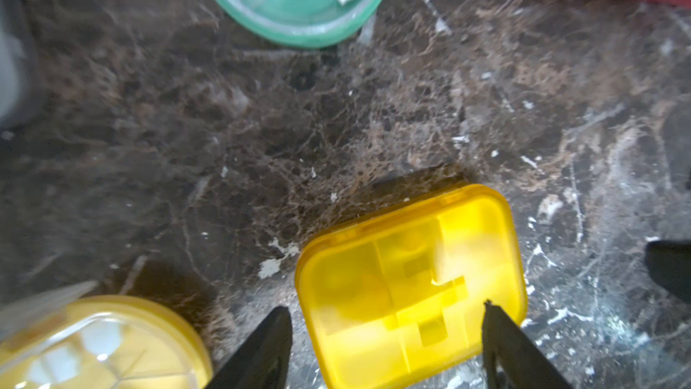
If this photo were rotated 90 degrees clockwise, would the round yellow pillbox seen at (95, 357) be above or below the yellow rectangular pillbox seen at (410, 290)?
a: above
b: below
a

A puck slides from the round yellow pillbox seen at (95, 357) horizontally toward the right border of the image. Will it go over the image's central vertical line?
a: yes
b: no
a

